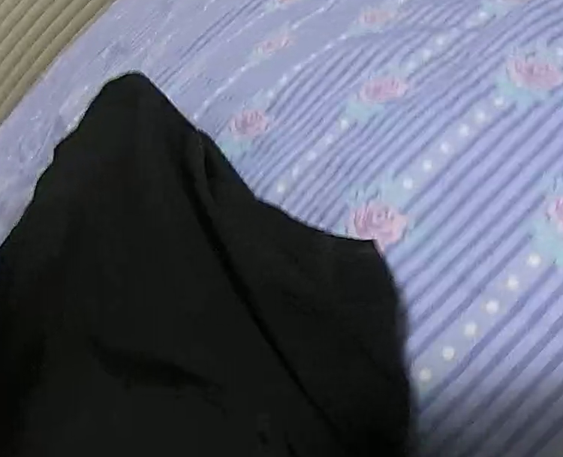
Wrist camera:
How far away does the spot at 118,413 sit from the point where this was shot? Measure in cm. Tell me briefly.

16 cm or so.

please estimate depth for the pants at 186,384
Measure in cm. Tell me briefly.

Roughly 15 cm from the viewpoint.

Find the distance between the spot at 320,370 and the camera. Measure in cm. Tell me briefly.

It's roughly 13 cm from the lens.

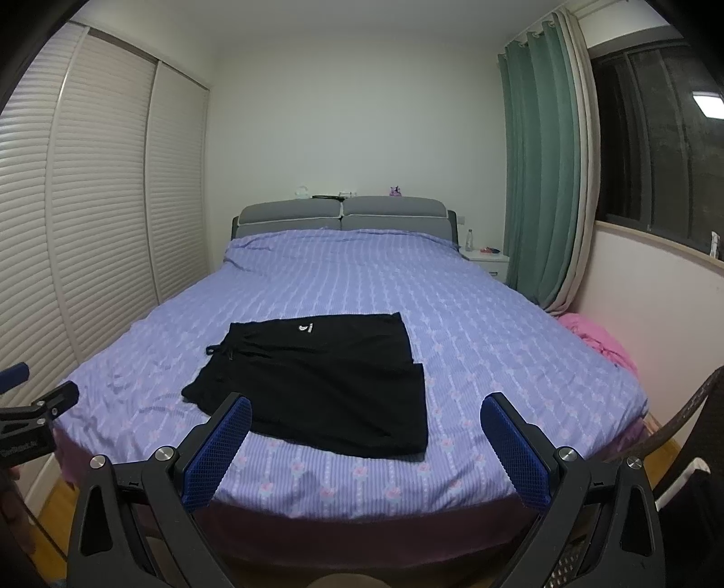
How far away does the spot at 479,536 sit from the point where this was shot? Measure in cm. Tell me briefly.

40 cm or so.

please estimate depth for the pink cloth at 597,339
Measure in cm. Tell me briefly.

Roughly 119 cm from the viewpoint.

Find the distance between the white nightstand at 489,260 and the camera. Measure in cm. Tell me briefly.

It's roughly 232 cm from the lens.

